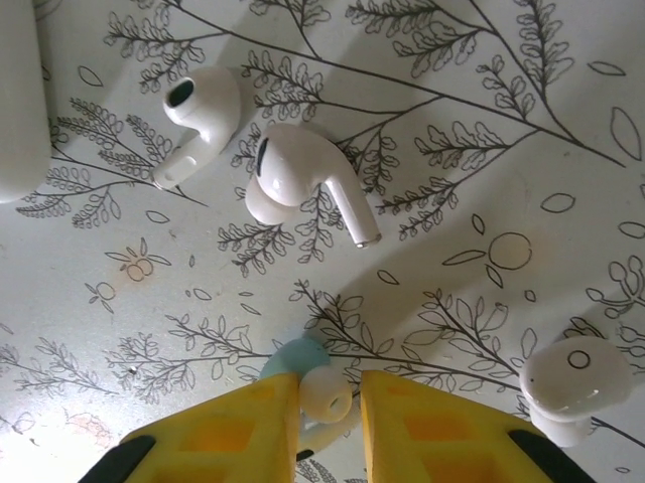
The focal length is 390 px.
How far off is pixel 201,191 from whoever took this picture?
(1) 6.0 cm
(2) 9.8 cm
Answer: (2) 9.8 cm
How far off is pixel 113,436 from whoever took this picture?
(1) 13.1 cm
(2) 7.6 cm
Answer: (1) 13.1 cm
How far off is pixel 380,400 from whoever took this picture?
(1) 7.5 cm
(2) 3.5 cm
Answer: (1) 7.5 cm
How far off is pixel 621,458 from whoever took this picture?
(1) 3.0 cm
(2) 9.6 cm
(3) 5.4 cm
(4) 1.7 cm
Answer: (2) 9.6 cm
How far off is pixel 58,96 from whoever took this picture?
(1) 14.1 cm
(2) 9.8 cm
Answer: (2) 9.8 cm
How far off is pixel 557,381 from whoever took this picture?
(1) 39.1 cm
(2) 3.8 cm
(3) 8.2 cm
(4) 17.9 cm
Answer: (3) 8.2 cm
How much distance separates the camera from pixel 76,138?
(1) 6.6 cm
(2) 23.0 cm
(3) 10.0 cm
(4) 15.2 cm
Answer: (3) 10.0 cm
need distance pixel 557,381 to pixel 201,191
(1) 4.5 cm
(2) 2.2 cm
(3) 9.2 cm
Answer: (3) 9.2 cm
